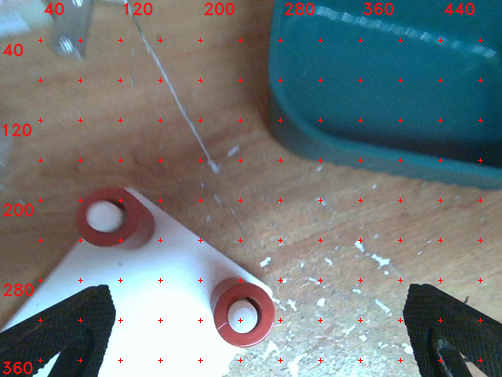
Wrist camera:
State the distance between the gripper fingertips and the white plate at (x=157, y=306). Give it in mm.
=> 118
